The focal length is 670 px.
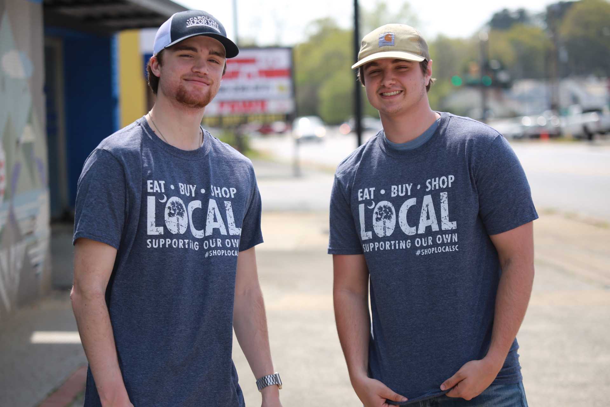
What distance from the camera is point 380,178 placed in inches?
95.1

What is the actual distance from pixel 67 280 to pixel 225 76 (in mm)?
10847

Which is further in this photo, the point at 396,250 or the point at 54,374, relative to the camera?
the point at 54,374

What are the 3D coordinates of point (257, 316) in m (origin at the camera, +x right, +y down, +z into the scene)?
(-0.18, 0.43, 2.51)

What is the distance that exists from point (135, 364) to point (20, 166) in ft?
15.7

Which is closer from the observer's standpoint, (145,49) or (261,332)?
(261,332)

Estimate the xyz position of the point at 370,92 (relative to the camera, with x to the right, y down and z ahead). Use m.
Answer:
(0.24, -0.41, 2.47)

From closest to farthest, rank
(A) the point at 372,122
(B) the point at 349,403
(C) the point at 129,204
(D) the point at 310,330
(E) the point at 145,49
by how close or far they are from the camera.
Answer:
(C) the point at 129,204 < (B) the point at 349,403 < (D) the point at 310,330 < (E) the point at 145,49 < (A) the point at 372,122

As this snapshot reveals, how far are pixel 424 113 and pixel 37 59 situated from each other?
5.36m

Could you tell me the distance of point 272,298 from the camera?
683cm

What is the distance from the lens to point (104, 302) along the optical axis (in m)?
2.07

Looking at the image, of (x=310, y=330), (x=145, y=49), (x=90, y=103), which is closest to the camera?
(x=310, y=330)

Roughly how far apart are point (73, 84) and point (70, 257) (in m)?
3.47

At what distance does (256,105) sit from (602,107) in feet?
140

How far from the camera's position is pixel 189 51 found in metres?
2.32

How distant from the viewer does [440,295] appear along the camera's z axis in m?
2.32

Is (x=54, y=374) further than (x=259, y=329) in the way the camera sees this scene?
Yes

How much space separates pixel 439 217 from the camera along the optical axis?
234cm

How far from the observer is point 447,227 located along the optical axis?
2326 mm

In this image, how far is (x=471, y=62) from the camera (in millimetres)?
78938

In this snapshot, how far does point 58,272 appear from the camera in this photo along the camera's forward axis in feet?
25.5

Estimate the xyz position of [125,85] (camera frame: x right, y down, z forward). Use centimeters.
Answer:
(-369, -243, 1374)

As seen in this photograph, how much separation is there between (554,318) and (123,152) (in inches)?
193
